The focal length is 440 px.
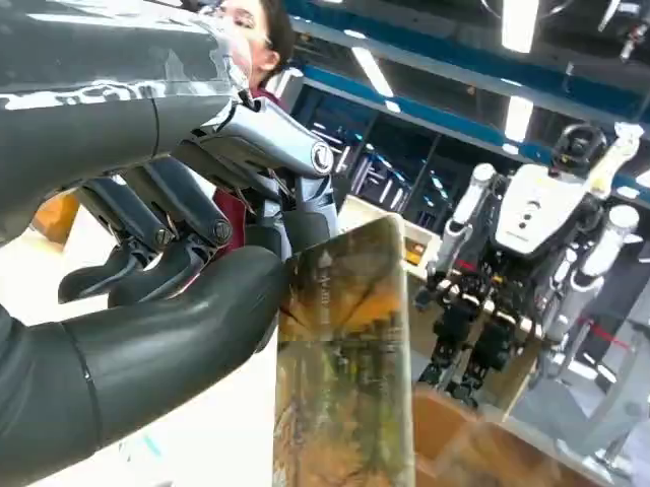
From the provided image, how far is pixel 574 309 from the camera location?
1.64 m

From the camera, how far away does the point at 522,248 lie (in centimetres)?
169.5

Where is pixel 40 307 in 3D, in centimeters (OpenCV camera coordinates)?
(-24.6, 5.6, 35.7)

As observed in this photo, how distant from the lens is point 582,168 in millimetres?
1778

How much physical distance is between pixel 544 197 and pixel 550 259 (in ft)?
0.81

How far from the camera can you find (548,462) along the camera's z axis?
15.1 cm

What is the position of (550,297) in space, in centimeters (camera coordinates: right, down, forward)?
(88.3, 21.4, 175.7)

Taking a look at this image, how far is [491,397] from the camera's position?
2008 millimetres

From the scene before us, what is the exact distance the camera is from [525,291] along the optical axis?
5.906ft

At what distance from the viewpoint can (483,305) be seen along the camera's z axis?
189.1 centimetres

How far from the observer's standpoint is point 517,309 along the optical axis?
5.900 ft

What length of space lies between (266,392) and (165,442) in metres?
0.15

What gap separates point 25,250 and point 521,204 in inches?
67.53

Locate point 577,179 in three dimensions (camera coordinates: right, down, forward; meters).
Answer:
(0.986, -0.253, 1.764)

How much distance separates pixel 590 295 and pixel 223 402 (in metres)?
1.63

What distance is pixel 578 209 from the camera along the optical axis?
1718 millimetres
